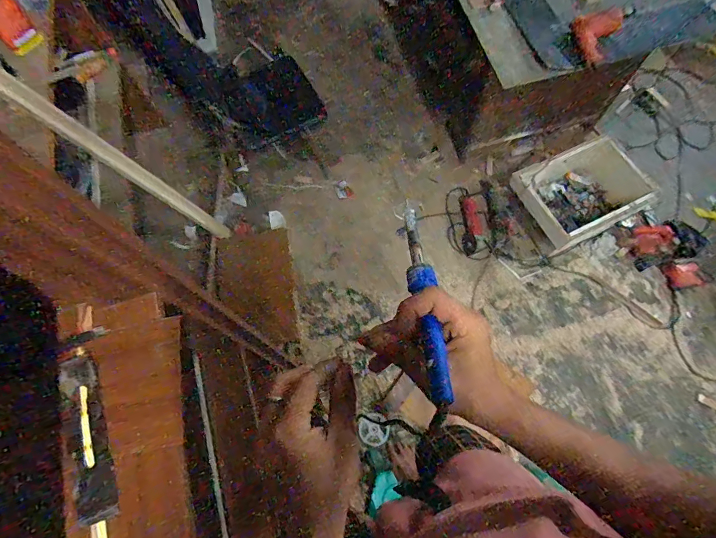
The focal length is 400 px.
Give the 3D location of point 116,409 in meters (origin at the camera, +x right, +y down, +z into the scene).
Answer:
(-0.270, 0.157, 0.444)

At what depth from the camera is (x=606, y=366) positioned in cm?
161.0

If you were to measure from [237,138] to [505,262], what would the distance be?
1.36 m

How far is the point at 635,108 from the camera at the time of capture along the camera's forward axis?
183.7 centimetres

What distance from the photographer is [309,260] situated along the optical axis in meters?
1.88

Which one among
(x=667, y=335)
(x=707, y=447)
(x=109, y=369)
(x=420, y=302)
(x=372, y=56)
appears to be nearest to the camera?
(x=420, y=302)

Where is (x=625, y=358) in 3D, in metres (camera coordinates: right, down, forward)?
(1.080, 0.360, 1.602)

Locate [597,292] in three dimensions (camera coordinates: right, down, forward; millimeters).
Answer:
(1012, 97, 1677)

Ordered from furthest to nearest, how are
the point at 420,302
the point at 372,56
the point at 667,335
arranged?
the point at 372,56
the point at 667,335
the point at 420,302

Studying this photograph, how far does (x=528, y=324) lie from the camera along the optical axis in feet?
5.49

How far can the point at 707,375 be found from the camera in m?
1.53

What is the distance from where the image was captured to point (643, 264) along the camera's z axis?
165.3cm

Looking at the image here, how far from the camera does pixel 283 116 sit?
6.231 ft

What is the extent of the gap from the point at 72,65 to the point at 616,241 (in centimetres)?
222.9

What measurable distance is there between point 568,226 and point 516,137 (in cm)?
48.7

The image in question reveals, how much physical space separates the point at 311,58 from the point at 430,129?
64.1 cm

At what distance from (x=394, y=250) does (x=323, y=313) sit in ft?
1.46

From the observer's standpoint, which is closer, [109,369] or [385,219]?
[109,369]

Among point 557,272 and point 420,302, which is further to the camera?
point 557,272

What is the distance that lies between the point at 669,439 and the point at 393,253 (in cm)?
127.8

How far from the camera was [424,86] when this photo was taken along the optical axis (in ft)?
6.23

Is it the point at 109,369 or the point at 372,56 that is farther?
the point at 372,56

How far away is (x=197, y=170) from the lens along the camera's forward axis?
186.4 cm
